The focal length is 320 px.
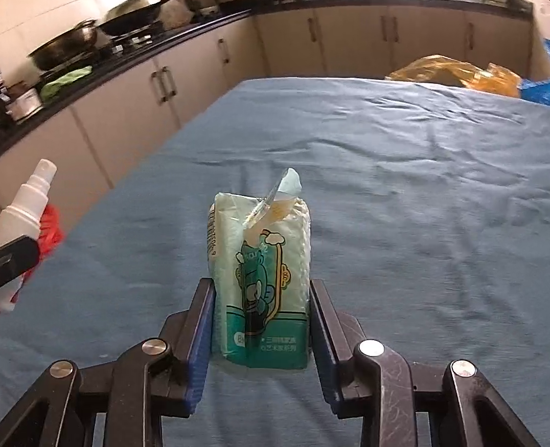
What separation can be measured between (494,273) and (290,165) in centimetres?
21.8

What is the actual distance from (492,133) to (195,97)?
1.204m

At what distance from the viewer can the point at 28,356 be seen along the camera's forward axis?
0.184m

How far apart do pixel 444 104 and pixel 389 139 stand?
138 millimetres

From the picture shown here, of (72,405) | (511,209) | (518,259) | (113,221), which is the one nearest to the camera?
(72,405)

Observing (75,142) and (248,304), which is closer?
(248,304)

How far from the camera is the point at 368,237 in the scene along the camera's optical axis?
0.232m

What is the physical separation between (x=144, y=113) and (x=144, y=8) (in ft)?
1.735

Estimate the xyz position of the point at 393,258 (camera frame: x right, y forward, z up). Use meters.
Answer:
(0.085, 0.213, -0.026)

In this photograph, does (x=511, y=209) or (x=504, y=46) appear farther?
(x=504, y=46)

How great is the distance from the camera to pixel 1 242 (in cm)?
12.7

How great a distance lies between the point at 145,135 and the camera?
3.499 feet

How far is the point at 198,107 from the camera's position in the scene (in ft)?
4.192

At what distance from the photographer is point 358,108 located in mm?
391

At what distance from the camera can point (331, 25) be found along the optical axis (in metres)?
1.320

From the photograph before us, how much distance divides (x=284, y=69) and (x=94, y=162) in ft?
3.874

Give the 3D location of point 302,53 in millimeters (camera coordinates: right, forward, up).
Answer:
(160, 1499, 904)

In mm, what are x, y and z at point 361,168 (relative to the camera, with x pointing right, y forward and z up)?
(85, 295, 53)

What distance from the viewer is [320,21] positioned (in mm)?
1328

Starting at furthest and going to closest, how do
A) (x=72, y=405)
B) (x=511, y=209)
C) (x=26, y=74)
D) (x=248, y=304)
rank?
(x=26, y=74)
(x=511, y=209)
(x=248, y=304)
(x=72, y=405)

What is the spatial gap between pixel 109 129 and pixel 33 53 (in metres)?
0.483

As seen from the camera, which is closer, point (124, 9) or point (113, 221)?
point (113, 221)

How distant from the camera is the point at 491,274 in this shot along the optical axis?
0.182 m
